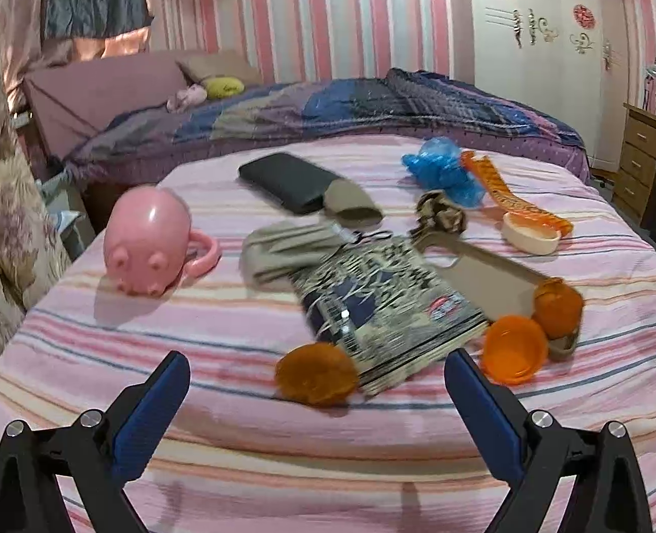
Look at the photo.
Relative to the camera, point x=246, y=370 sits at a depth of 6.8 inches.
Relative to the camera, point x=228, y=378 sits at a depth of 6.6 inches.
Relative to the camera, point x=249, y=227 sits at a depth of 12.1 inches.
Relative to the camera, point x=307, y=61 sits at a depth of 93.7 inches.
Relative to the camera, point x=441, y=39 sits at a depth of 82.0 inches.
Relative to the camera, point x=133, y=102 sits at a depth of 57.4 inches.
